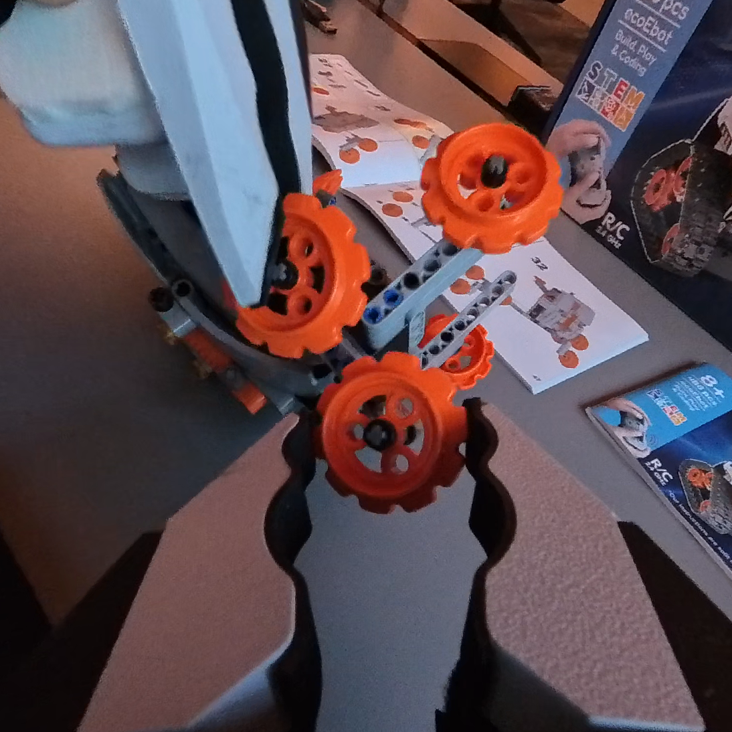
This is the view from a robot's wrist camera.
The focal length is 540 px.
> Determine the distance from the small blue booklet seen at [715, 462] to the open instruction booklet seen at [534, 302]. A rough figure will do.
14 cm
> Estimate depth: the small blue booklet seen at [715, 462]. A rough figure will do.
28 cm
> distance from camera to the open instruction booklet seen at [534, 302]? A rough figure will do.
34 cm
> How far is the spot at pixel [13, 461] from me, looking through this camera? A rough figure will do.
19 cm
> how far away is the spot at pixel [500, 676] from the camera in this shot
A rough figure will do.
6 cm
